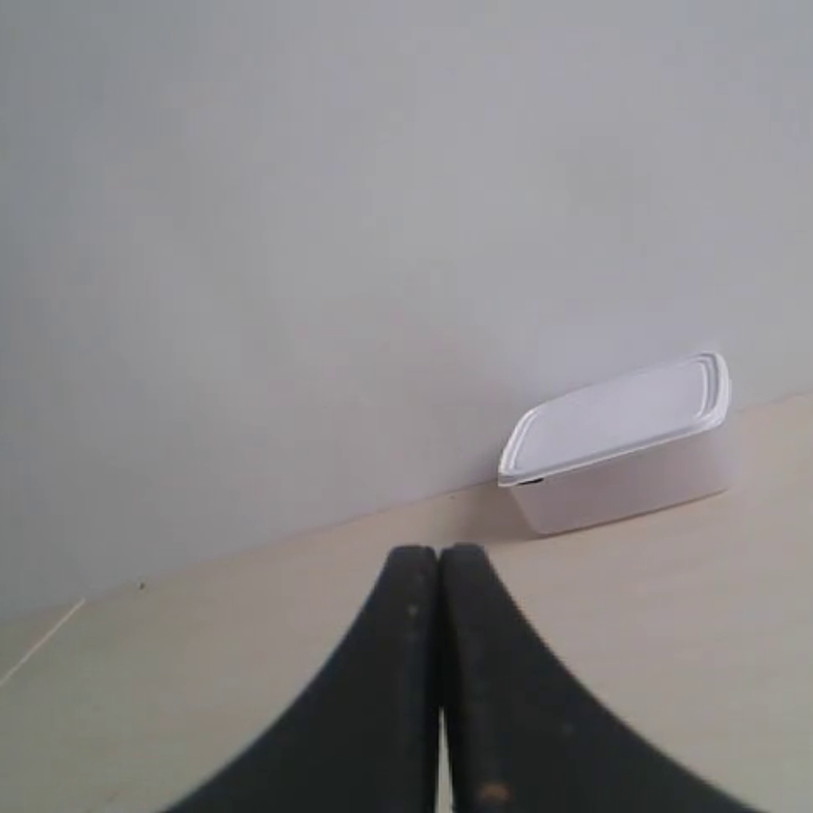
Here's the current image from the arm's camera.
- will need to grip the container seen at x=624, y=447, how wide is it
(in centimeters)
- That'd be about 17.3 cm.
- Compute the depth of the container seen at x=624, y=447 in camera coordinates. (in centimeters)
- About 60.1 cm.
